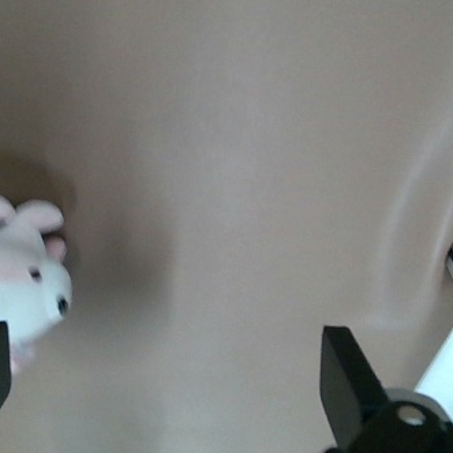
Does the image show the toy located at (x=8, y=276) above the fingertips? Yes.
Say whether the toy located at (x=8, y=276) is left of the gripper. Yes
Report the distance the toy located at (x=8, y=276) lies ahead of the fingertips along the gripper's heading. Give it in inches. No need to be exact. Roughly 12 in ahead of the tips.
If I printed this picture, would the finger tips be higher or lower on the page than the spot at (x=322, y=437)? The finger tips are higher in the picture.
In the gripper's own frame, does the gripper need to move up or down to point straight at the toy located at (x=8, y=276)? Shift down.
